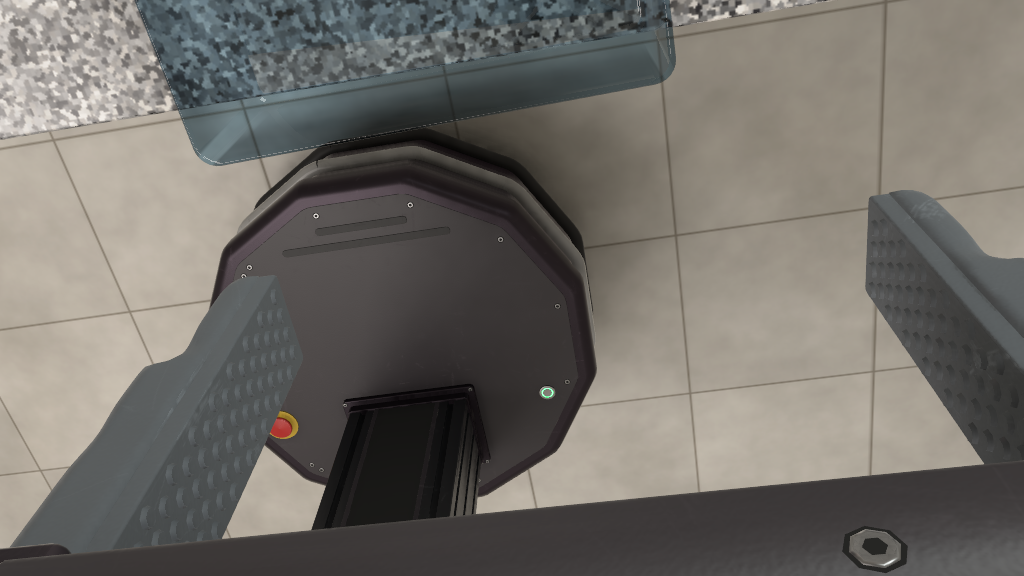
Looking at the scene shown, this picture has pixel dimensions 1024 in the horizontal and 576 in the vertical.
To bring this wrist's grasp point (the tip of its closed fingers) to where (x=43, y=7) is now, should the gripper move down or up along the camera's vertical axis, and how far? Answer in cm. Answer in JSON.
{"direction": "up", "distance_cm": 14.7}

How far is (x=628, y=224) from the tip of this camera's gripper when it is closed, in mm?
1156

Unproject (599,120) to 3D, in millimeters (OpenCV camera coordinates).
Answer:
(126, -241, 1226)

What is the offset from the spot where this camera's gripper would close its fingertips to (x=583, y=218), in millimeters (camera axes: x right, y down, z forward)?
(98, -105, 1137)

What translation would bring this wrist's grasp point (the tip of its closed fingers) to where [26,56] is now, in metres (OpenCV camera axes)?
(-0.274, -0.124, 0.298)

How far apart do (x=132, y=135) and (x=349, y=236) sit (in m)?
0.46

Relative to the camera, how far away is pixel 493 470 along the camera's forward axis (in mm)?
1207

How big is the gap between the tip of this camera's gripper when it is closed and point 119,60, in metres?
0.39

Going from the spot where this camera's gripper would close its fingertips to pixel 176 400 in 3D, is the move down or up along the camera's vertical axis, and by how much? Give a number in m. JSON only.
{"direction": "down", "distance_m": 0.018}

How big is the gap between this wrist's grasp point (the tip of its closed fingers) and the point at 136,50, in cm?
38.5

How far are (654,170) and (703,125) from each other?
0.10 meters

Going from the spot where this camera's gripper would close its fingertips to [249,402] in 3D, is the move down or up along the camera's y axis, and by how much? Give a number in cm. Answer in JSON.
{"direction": "down", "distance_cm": 2.1}

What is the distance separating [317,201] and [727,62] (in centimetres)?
59.4

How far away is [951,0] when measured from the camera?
3.712 feet

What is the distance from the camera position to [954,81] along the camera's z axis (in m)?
1.18

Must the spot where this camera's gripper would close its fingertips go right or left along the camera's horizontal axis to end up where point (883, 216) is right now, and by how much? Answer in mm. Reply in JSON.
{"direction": "right", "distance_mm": 53}

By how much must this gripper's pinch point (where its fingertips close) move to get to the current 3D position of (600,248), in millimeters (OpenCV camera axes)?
(127, -60, 1161)

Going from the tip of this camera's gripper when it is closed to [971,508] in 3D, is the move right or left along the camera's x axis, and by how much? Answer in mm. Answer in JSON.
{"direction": "right", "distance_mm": 26}

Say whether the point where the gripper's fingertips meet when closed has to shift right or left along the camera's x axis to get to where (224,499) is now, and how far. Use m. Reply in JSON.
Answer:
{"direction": "left", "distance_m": 0.055}

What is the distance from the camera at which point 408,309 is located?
1.09 metres
